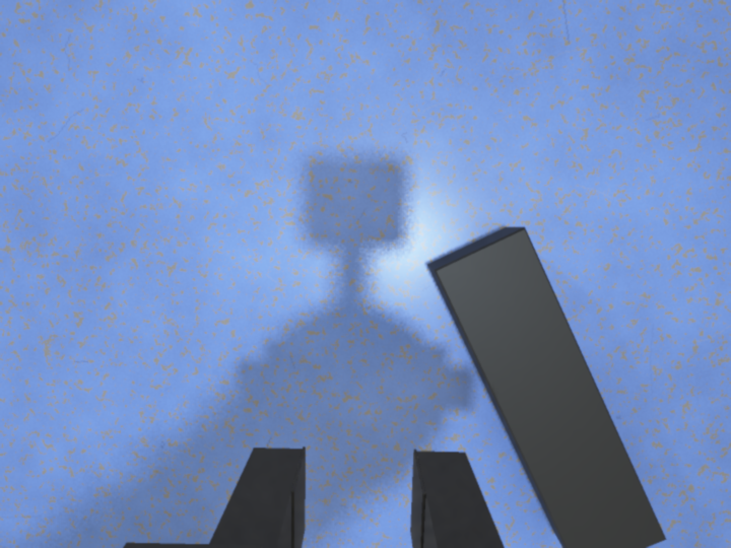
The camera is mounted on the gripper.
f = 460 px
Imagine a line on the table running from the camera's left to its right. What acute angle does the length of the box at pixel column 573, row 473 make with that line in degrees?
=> ~64°
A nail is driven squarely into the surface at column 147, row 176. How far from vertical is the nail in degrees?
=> ~0°
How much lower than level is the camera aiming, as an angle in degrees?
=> ~84°
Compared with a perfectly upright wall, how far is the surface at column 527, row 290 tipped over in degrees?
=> ~90°
